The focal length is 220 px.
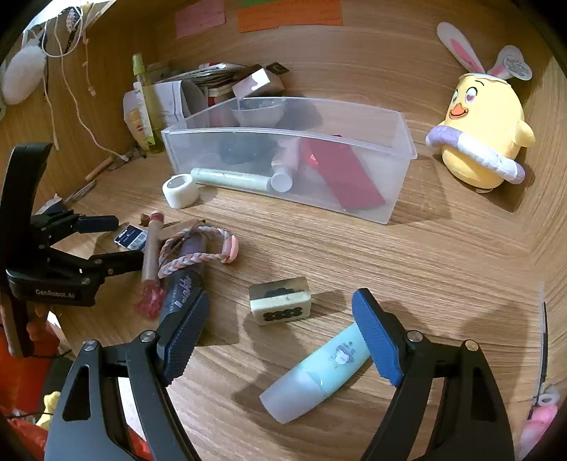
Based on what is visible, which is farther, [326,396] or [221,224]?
[221,224]

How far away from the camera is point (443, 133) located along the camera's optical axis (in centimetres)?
19.6

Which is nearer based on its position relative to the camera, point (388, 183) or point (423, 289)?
point (423, 289)

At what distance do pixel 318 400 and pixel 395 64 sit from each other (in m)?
0.45

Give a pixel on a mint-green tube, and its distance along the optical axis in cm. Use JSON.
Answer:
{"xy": [319, 372], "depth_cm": 9.3}

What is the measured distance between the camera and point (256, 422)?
86 mm

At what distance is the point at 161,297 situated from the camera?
14.2 centimetres

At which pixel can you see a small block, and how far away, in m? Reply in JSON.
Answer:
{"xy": [281, 300], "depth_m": 0.116}

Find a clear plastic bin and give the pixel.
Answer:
(400, 142)

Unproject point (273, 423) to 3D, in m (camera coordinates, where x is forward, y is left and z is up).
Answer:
(0.085, 0.003, -0.101)

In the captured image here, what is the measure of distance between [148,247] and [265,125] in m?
0.26

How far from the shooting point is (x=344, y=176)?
0.552ft

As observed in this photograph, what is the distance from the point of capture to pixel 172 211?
8.78 inches

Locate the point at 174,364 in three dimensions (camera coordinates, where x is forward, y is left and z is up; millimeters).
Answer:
(63, 38, -47)

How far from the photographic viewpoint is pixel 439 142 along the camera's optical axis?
0.21 metres

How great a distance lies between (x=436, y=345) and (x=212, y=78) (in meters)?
0.43

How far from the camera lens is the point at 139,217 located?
0.731 ft

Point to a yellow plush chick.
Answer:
(478,135)

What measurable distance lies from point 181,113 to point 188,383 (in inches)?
14.74

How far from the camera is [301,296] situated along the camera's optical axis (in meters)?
0.12

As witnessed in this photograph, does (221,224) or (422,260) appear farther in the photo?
(221,224)
